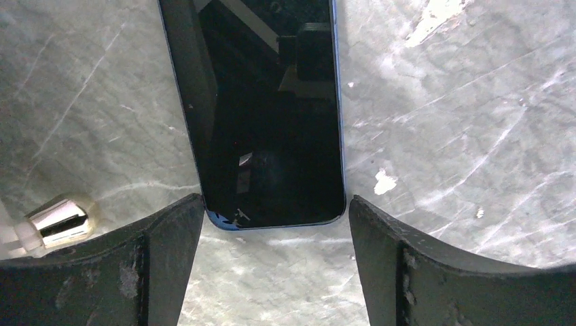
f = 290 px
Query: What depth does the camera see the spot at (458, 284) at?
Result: 5.4 cm
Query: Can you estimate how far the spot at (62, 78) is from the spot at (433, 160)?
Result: 18.4 cm
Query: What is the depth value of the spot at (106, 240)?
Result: 8.7 cm
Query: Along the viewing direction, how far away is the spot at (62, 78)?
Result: 13.9 cm
